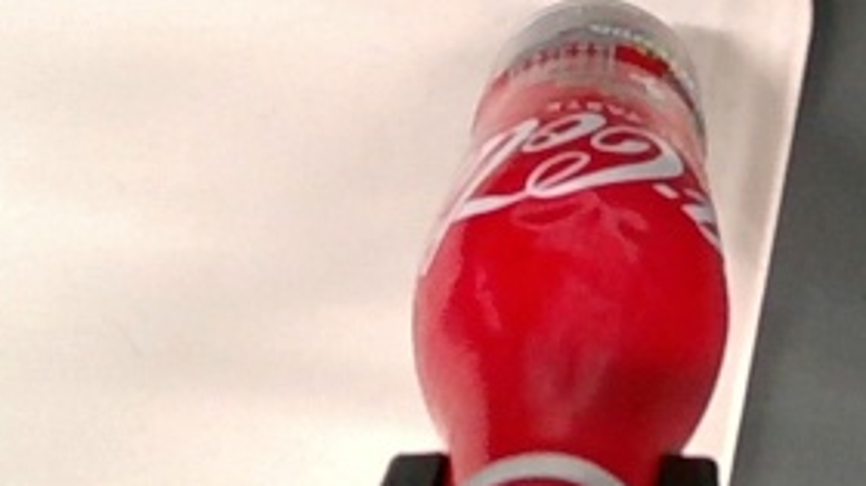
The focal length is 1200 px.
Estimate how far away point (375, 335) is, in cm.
33.8
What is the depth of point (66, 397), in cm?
34.8
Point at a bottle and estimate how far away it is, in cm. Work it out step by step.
Position in the image: (564, 301)
Edges: (425, 394), (712, 394)
Apparent span = 712 − 425 = 287 px
Actual span ≈ 4.4 cm
Depth = focal length × actual span / apparent span = 1200 × 4.4 / 287 = 18.4 cm
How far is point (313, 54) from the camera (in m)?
0.33
